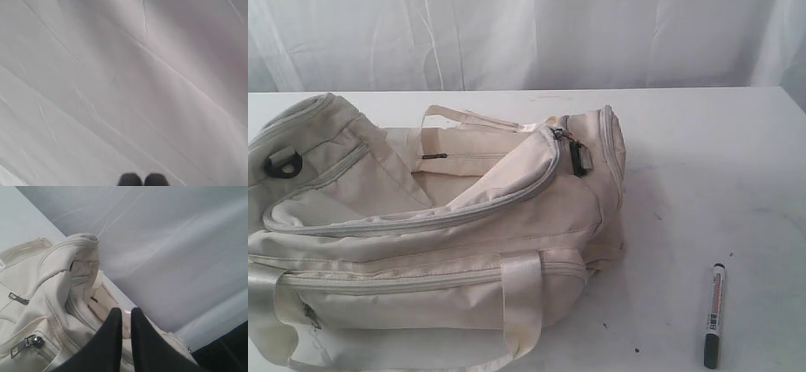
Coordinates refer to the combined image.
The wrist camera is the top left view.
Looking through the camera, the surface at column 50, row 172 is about 1.02 metres away.
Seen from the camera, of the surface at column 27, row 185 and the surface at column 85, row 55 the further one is the surface at column 27, row 185.
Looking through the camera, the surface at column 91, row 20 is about 0.87 metres away.
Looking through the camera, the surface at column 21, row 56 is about 0.95 metres away.
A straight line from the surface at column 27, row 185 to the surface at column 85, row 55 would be 0.40 metres long.
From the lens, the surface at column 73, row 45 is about 0.90 metres away.
